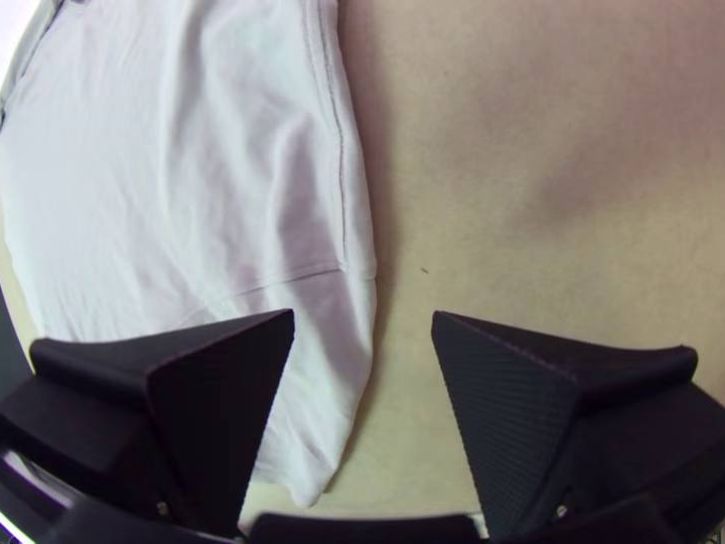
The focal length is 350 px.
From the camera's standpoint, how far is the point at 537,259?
0.132 meters

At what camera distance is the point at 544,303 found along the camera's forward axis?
136 mm

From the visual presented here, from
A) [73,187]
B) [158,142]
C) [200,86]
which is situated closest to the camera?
[200,86]

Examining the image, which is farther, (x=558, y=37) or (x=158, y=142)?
(x=158, y=142)

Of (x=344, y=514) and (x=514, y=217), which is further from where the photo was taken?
(x=344, y=514)

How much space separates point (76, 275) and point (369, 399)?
302mm

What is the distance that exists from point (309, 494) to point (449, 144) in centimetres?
25.9

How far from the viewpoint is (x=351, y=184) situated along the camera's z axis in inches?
5.66

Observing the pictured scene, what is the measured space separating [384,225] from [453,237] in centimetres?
3.0

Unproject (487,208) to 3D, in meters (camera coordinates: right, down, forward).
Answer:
(0.051, -0.025, 0.132)

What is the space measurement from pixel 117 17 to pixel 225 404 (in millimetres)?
282

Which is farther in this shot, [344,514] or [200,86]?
[344,514]

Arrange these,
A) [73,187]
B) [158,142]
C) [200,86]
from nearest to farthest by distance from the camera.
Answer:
[200,86]
[158,142]
[73,187]

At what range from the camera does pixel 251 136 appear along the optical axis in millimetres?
153

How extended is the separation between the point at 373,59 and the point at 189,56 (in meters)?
0.111

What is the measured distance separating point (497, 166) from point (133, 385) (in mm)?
134

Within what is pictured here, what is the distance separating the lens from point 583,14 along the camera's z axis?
90 millimetres

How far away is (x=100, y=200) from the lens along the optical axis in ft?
0.687

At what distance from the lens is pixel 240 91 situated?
0.148m

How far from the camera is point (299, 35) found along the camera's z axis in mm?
130

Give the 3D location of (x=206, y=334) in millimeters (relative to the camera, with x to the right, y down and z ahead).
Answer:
(-33, 14, 68)

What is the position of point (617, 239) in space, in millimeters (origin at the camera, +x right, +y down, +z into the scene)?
(108, -10, 117)

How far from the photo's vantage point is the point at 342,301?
162mm
